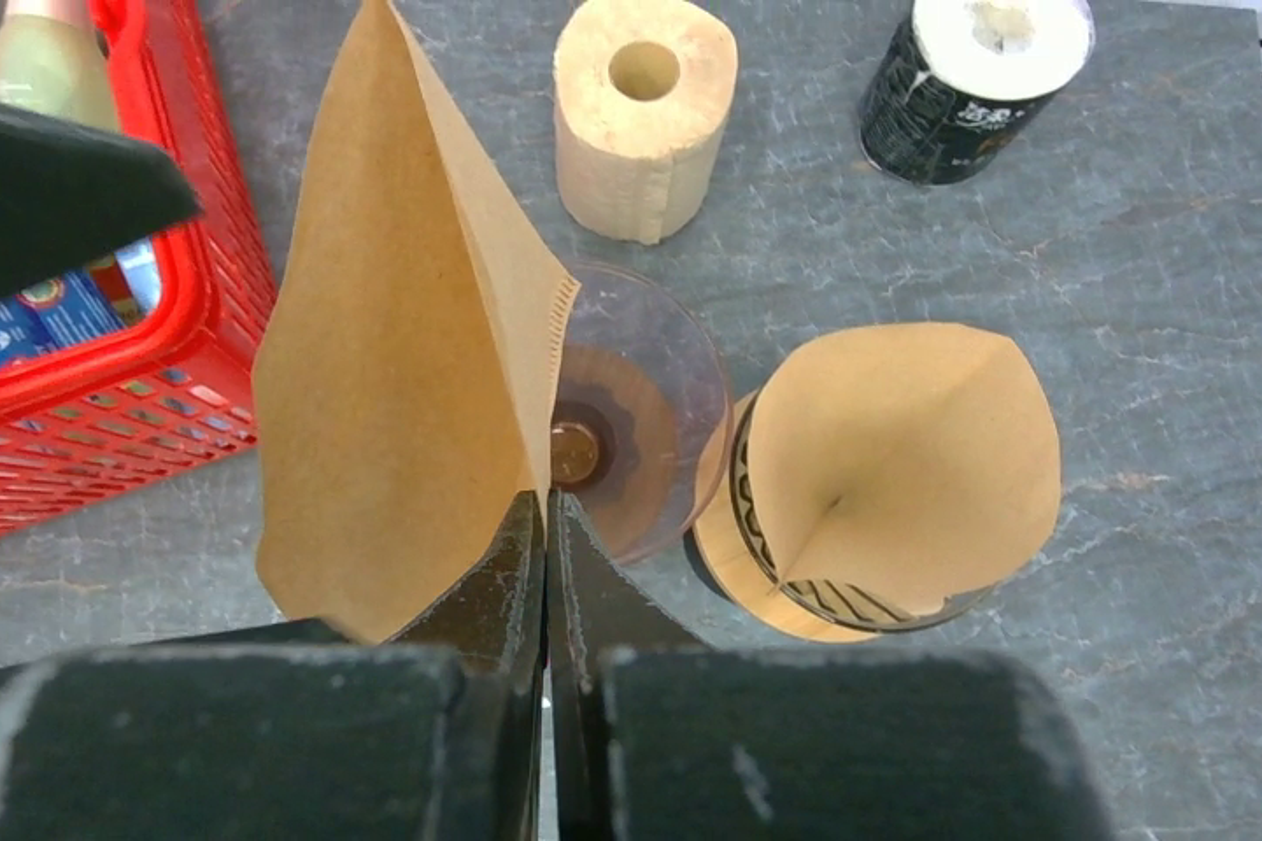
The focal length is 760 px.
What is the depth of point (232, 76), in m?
0.562
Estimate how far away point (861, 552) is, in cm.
24.5
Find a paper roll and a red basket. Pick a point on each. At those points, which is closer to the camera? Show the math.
Paper roll: at (644, 53), depth: about 44.0 cm
Red basket: at (97, 419), depth: about 33.3 cm
Comparison: 33.3 < 44.0
Closer to the camera: red basket
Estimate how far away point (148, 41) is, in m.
0.295
